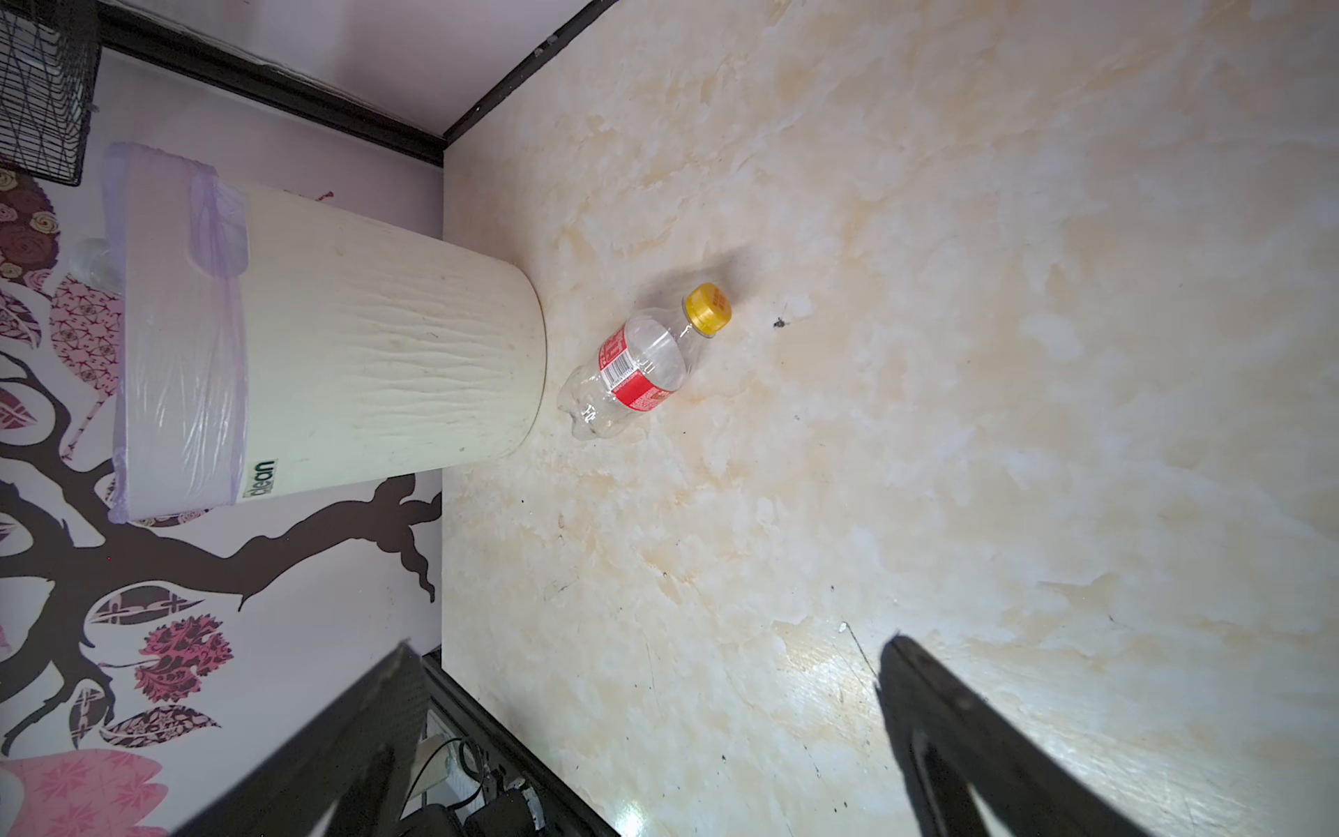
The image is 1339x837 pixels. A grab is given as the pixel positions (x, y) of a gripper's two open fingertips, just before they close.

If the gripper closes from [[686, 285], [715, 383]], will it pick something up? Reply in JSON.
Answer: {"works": false, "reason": "slips"}

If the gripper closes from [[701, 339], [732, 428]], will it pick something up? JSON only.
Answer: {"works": false, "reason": "finger_hits_object"}

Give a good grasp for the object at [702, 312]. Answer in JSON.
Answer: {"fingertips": [[706, 356], [746, 272]]}

